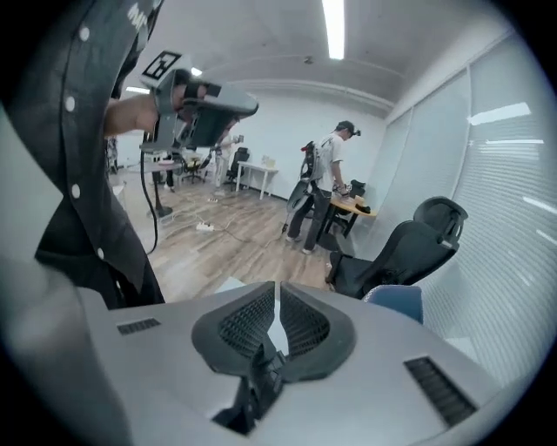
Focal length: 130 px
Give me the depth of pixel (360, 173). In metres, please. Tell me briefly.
Looking through the camera, pixel (360, 173) is about 2.514 metres away.

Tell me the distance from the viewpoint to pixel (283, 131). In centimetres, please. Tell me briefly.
The estimated depth of pixel (283, 131) from the camera is 287.6 centimetres.

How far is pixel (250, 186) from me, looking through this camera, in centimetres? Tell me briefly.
The distance between the lens and pixel (250, 186) is 371.0 centimetres.

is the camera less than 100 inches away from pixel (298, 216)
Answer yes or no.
yes

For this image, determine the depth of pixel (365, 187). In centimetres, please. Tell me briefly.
Pixel (365, 187) has a depth from the camera of 251.1 centimetres.

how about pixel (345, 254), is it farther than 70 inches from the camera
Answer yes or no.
no

